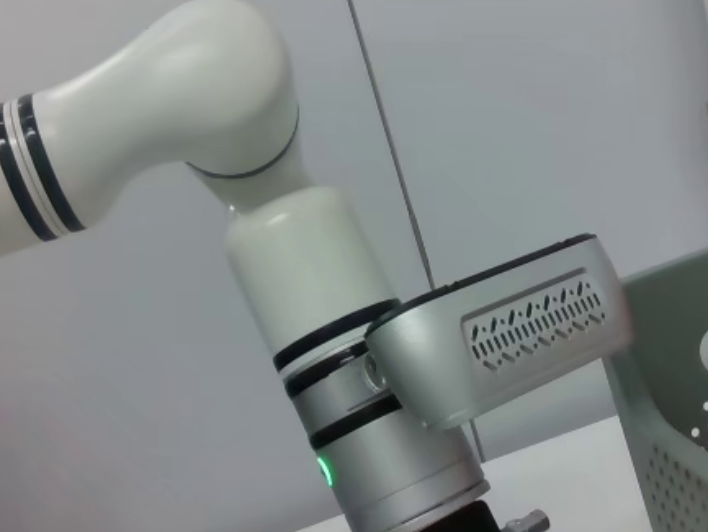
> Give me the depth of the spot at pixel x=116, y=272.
0.809 m
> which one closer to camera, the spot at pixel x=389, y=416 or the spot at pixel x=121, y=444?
the spot at pixel x=389, y=416
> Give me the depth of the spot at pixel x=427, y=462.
0.390 m
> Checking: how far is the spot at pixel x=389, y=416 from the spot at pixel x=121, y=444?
0.492 m
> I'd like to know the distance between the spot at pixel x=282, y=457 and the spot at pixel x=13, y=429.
0.220 m
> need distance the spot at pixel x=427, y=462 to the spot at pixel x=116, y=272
0.479 m
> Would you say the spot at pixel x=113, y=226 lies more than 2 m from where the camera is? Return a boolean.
false
